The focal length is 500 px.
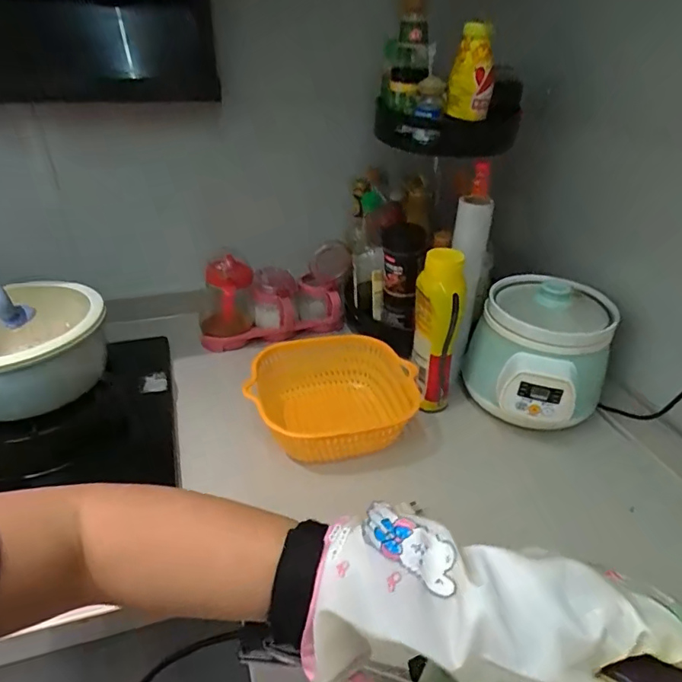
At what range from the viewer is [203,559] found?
27.7 centimetres

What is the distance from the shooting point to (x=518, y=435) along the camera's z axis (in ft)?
2.474

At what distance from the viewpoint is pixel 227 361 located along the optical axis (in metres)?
0.932

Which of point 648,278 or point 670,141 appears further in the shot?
point 648,278

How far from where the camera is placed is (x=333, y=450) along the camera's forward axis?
0.663 metres

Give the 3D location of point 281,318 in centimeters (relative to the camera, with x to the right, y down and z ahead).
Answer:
(-11.4, -4.3, 95.7)

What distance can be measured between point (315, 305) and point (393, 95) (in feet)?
1.301

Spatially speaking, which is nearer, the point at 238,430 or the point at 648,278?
the point at 238,430

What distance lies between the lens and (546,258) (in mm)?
1034

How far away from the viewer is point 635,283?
3.344ft

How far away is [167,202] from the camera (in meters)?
1.035

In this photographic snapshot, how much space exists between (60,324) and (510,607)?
591mm

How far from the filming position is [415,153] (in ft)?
2.609

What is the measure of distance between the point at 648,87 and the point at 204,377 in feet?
2.898

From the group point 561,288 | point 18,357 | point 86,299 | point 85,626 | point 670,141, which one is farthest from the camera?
point 670,141

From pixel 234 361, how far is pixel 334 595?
2.343 feet

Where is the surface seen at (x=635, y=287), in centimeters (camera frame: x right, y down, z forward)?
(59.9, -10.9, 102.1)

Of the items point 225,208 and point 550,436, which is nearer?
point 550,436

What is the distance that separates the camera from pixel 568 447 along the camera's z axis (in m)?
0.715

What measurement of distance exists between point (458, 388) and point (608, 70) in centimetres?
55.5

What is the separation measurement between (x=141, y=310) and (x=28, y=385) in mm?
382

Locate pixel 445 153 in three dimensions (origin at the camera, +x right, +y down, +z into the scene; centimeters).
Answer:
(16.4, -29.3, 78.6)

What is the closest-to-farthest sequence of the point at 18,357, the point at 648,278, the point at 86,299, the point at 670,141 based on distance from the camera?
the point at 18,357
the point at 86,299
the point at 670,141
the point at 648,278
